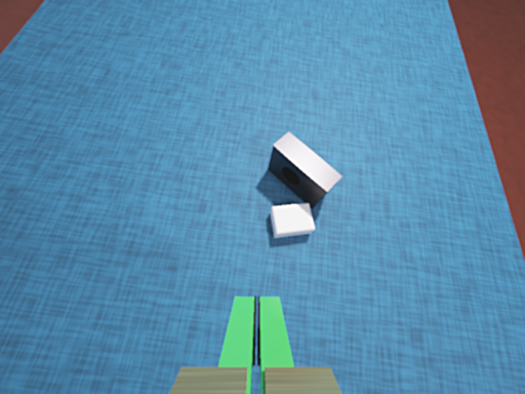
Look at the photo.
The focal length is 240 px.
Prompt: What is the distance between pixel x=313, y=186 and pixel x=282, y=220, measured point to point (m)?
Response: 0.042 metres

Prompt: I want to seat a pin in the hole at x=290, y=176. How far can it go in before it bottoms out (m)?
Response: 0.010 metres

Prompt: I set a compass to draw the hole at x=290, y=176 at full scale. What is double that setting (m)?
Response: 0.023 metres

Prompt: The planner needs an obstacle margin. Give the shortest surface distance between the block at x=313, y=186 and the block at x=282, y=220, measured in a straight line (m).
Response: 0.005 metres

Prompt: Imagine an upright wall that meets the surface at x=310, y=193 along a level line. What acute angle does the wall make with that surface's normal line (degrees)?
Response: 90°

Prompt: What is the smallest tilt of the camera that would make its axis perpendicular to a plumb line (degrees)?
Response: 67°

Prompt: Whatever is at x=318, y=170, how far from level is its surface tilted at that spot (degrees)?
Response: 0°

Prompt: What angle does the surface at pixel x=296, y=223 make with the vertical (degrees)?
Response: 90°

